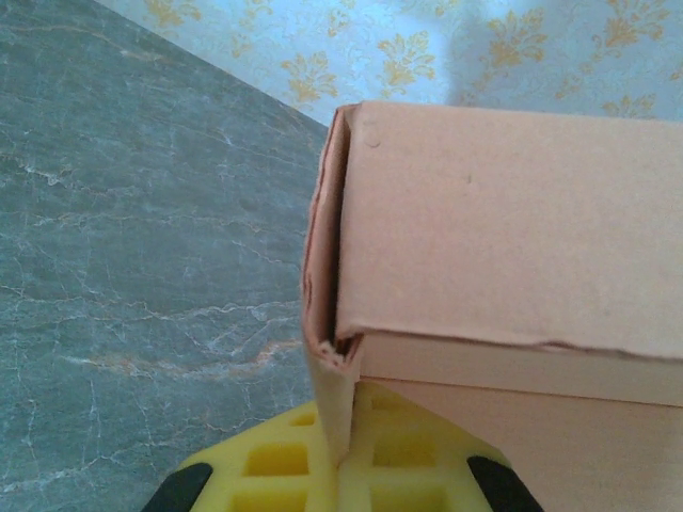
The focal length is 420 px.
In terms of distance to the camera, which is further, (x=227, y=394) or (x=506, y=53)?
(x=506, y=53)

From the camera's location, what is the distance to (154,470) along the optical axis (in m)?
0.184

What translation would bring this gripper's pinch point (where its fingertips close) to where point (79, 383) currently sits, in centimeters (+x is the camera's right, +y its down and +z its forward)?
(-11.9, 2.3, 9.7)

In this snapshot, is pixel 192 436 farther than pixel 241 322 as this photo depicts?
No

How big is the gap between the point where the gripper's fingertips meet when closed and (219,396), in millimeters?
144

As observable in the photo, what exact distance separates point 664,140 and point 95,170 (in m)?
0.290

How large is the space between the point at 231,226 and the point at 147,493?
0.168m

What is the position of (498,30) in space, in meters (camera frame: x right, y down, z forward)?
(0.142, -0.198, 0.363)

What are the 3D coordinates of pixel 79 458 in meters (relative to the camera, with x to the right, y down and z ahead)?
(-0.108, 0.084, 0.174)

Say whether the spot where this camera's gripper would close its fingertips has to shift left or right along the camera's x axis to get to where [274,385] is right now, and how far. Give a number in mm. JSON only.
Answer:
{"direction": "left", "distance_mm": 36}

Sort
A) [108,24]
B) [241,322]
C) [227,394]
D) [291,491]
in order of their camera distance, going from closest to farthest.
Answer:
[291,491] < [227,394] < [241,322] < [108,24]

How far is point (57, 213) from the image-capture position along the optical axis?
9.24 inches

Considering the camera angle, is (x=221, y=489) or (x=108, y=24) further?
(x=108, y=24)

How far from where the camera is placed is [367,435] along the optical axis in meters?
0.071

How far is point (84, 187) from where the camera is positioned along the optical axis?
254 mm

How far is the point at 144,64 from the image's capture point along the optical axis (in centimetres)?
35.6

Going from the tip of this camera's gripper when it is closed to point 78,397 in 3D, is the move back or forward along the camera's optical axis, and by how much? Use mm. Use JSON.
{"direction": "forward", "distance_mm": 93}

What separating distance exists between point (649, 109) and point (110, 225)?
1.557 feet

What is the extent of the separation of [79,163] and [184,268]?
96 mm

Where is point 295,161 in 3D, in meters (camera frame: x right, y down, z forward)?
(-0.037, -0.085, 0.375)

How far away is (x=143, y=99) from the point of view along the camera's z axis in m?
0.328

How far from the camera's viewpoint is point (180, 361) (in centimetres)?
21.9

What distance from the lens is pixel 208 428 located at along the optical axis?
0.206m

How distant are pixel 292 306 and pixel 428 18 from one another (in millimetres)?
277

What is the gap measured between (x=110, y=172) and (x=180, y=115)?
0.092 m

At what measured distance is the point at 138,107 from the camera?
12.59 inches

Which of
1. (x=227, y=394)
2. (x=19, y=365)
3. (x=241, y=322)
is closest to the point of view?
(x=19, y=365)
